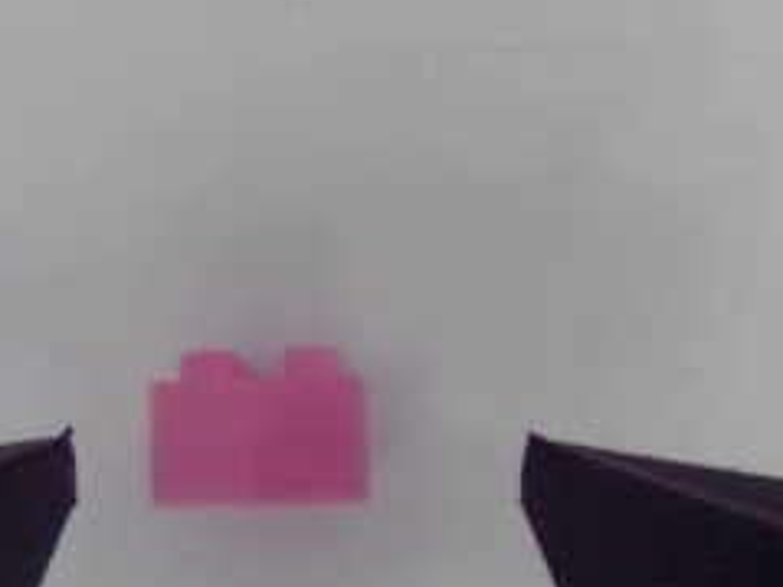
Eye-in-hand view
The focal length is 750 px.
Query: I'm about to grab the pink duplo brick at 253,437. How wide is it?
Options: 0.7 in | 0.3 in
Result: 0.7 in
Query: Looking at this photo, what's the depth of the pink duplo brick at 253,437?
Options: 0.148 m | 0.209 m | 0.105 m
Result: 0.105 m
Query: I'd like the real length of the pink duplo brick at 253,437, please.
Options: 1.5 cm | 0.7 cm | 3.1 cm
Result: 3.1 cm
